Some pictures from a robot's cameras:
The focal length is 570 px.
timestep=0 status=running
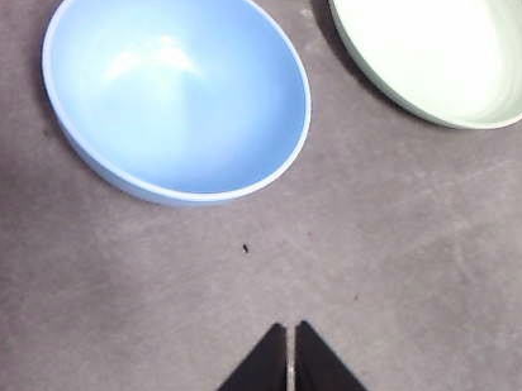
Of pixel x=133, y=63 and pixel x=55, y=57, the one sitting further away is pixel x=133, y=63.
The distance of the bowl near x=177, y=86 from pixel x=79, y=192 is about 8.6 centimeters.
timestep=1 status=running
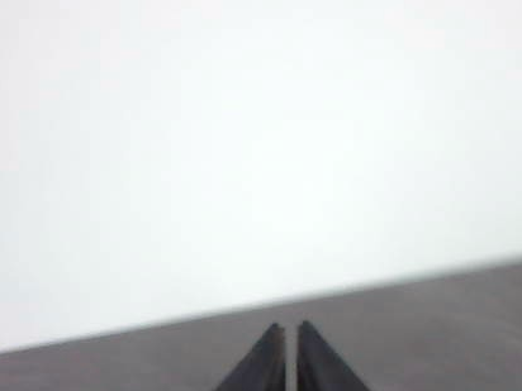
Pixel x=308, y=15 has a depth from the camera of 69.7 centimeters.
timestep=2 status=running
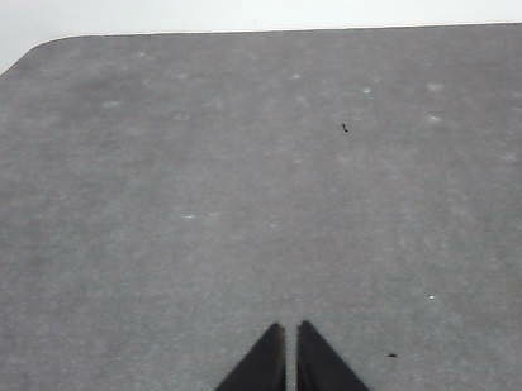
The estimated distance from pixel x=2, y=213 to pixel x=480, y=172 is 32.5 centimeters.
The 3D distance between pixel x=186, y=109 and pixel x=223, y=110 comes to 3.3 centimeters.
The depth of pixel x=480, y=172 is 39.9 centimeters.
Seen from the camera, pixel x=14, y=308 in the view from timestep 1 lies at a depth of 71.6 centimeters.
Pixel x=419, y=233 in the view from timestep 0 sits 38.2 centimeters from the camera.
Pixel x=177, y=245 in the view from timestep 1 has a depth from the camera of 73.9 centimeters.
